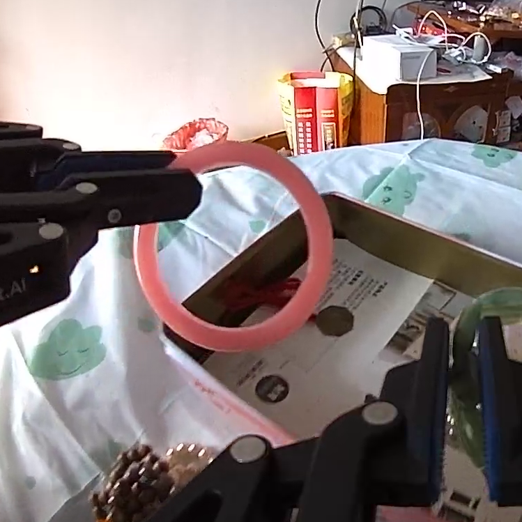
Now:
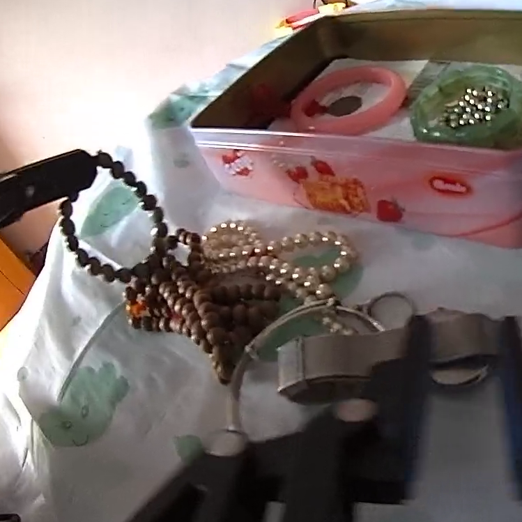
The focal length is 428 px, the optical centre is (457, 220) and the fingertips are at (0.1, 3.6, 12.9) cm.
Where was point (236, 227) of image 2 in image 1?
[204, 456]
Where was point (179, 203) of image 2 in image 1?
[141, 386]
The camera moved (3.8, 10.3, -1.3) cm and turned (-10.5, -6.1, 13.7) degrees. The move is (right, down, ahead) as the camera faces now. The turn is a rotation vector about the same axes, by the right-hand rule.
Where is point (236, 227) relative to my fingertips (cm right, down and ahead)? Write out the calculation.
In image 1: (204, 456)
Lens distortion: too large to triangulate
Depth by eye ≈ 20.0 cm
Right of the camera ≈ -11.4 cm
Down from the camera ≈ 0.4 cm
Offset = (right, down, depth) − fingertips = (-11.4, 0.4, 20.0) − (0.1, 3.6, 12.9) = (-11.5, -3.2, 7.1) cm
Is that point where the fingertips would close? no
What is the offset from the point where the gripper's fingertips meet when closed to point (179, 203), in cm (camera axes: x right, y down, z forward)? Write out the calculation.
In image 1: (141, 386)
Lens distortion: too large to triangulate
Depth by eye ≈ 22.0 cm
Right of the camera ≈ -16.9 cm
Down from the camera ≈ -1.1 cm
Offset = (right, down, depth) − fingertips = (-16.9, -1.1, 22.0) − (0.1, 3.6, 12.9) = (-17.0, -4.7, 9.1) cm
Is that point where the fingertips would close? no
